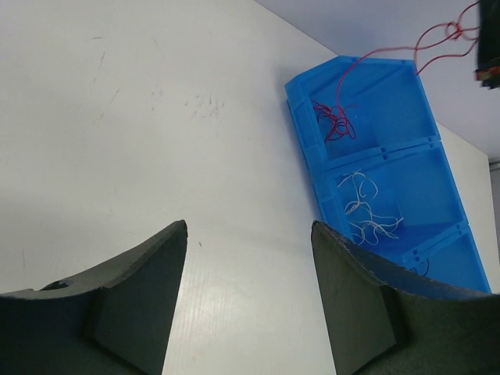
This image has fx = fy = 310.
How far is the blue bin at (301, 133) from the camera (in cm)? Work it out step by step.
True span: about 14.8 cm
Edges: (347, 57), (373, 155)
Span in the image = sqrt((373 - 347)^2 + (155 - 57)^2) = 101 px
Distance = focal length * true span / span in the image = 310 * 14.8 / 101 = 45.4 cm
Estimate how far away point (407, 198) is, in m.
0.587
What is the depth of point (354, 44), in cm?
58.5
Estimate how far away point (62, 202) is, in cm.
32.4
